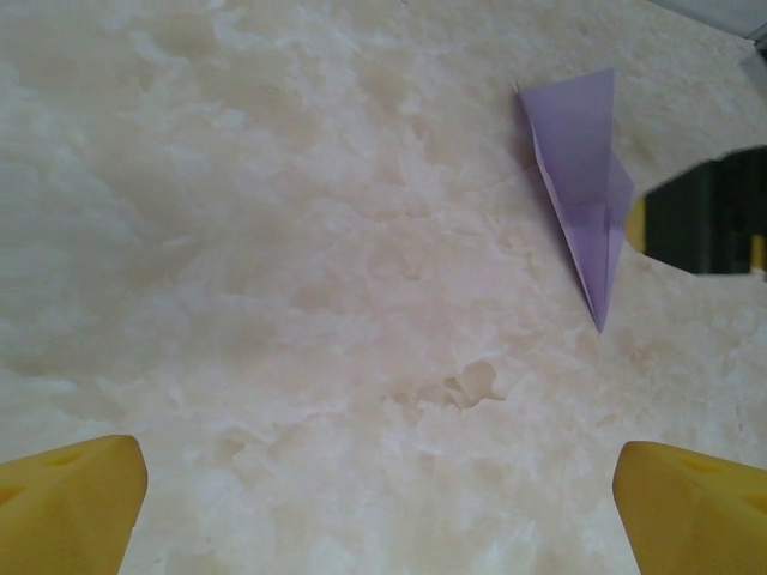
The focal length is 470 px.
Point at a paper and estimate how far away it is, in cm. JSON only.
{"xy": [590, 186], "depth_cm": 38.3}
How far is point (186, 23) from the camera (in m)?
0.286
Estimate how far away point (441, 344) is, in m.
0.293
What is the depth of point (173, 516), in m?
0.208
